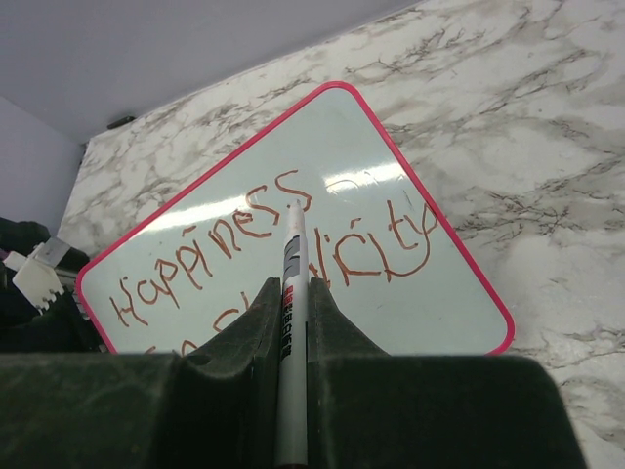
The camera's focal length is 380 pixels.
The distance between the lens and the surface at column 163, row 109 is 793 mm.
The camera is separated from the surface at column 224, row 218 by 364 mm.
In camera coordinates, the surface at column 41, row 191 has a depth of 832 mm.
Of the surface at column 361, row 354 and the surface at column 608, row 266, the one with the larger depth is the surface at column 608, row 266.
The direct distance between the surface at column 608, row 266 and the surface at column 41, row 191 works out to 1002 mm.
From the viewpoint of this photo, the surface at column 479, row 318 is 326 mm away.
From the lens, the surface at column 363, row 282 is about 342 mm away.
